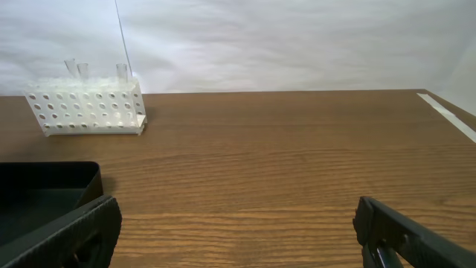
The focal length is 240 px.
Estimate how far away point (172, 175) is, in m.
0.36
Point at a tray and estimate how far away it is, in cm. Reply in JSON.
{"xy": [37, 197], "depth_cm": 32.3}
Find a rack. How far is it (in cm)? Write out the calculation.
Position in the image: (85, 108)
Edges: (26, 98), (141, 96)
Span in the image = √((141 − 26)² + (98 − 96)²) = 115 px
Real span ≈ 19.1 cm
Distance = focal length × real span / span in the image = 240 × 19.1 / 115 = 39.9 cm
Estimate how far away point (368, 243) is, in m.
0.09
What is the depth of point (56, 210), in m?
0.31
